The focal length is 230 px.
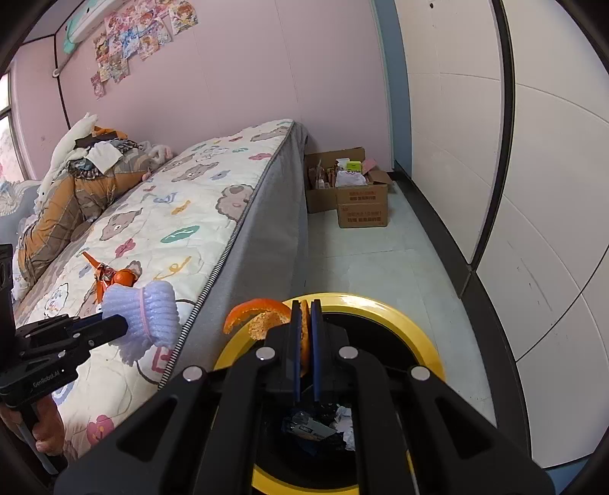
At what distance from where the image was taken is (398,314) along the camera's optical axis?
27.1 cm

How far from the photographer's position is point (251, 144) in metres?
1.021

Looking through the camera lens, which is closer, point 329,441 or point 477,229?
point 329,441

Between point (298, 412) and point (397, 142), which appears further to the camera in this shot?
point (397, 142)

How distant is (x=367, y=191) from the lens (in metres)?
1.161

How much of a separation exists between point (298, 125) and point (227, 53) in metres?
0.767

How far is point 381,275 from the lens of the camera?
3.350ft

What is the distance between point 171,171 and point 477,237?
1436mm

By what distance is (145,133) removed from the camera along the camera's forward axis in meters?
1.449

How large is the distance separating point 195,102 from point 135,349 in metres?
1.780

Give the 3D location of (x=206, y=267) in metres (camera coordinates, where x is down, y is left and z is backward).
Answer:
(0.036, 0.173, -0.381)

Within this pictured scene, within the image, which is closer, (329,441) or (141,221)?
(329,441)

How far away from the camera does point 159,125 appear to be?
1421 mm

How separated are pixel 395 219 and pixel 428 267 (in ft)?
1.356

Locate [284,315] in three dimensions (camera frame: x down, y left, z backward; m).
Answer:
(0.037, 0.012, -0.123)

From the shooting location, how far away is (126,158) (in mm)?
1117

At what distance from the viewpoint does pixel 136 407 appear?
0.600 feet
